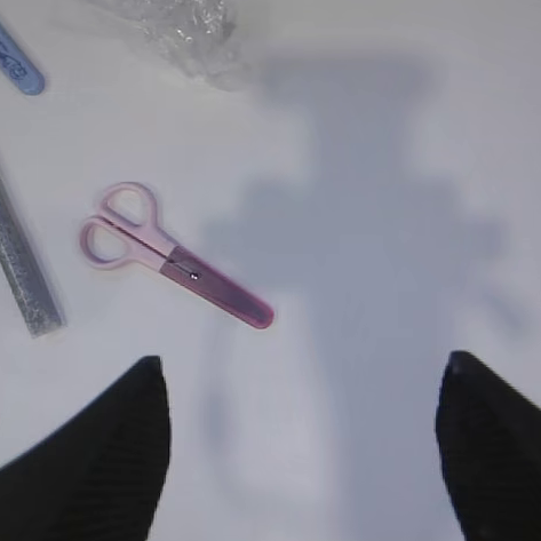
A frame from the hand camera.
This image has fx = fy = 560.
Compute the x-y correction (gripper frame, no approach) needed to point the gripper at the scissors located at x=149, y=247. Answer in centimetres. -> 8.3 to the left / 5.7 down
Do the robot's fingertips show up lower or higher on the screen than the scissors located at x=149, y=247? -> Lower
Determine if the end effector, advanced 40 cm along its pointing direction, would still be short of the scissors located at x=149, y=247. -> Nope
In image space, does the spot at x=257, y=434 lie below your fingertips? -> Yep
